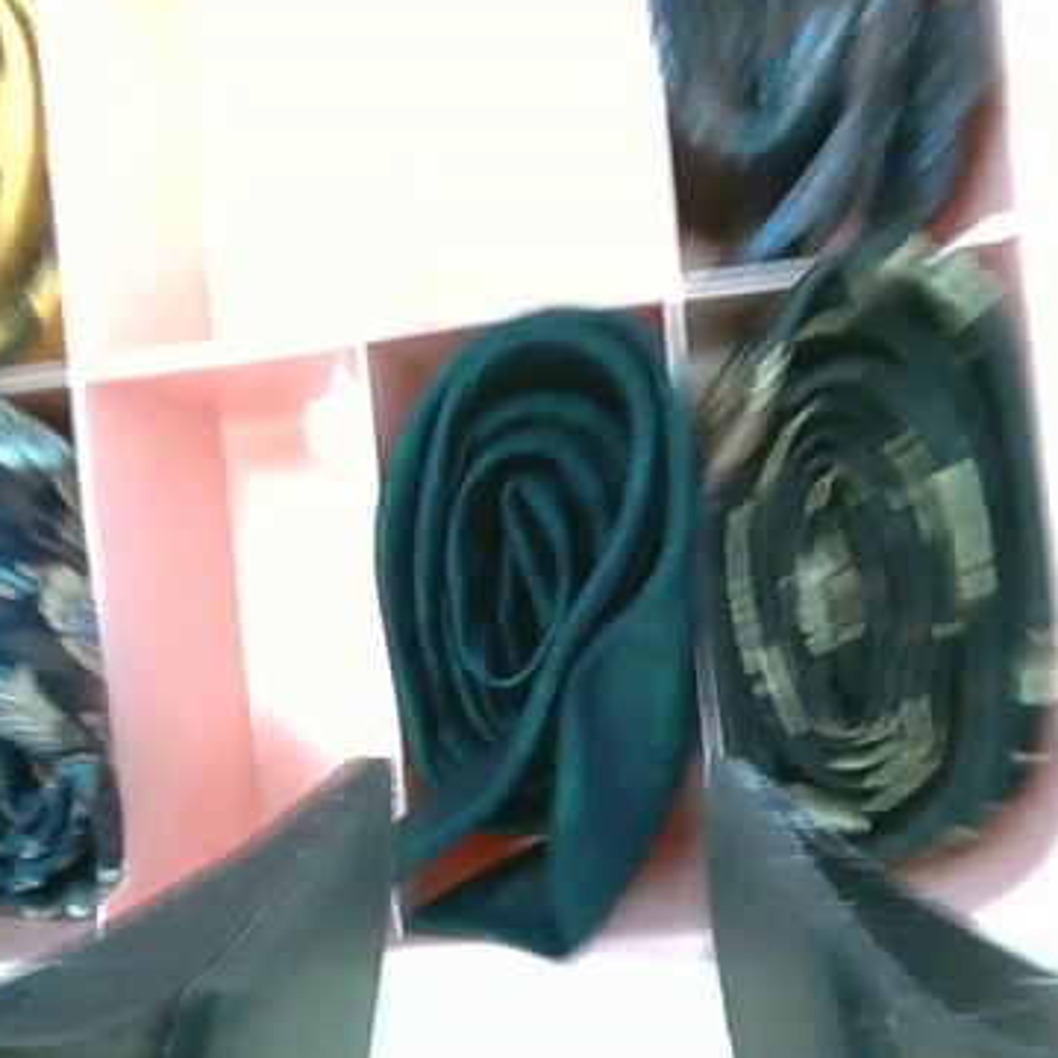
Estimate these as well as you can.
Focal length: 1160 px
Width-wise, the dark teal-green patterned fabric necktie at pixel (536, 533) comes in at 56 mm.
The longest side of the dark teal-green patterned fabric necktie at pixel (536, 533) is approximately 111 mm.
